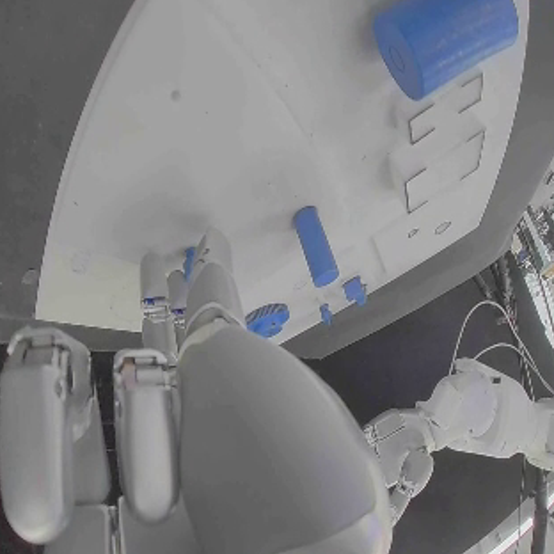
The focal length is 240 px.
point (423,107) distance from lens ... 11.3 centimetres
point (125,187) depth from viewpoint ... 9.6 centimetres
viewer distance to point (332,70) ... 9.6 centimetres
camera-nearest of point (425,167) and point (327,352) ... Point (425,167)
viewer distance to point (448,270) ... 45.1 centimetres
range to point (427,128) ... 12.3 centimetres
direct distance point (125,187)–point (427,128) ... 16.6 centimetres
